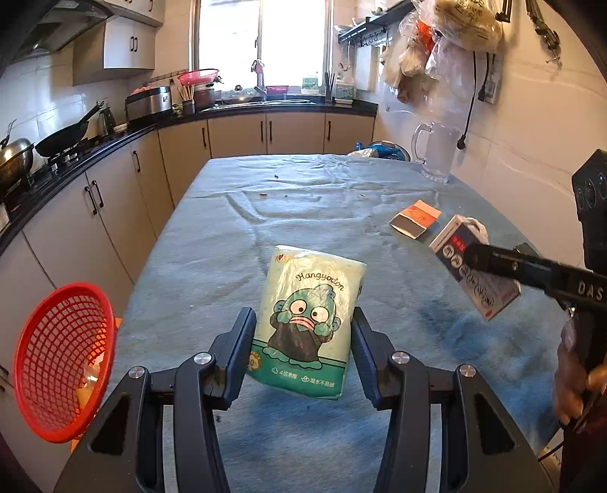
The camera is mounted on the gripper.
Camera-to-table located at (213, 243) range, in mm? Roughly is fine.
275 mm
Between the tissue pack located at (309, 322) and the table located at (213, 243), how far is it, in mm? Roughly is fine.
210 mm
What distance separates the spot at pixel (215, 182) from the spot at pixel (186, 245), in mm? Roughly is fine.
197 mm
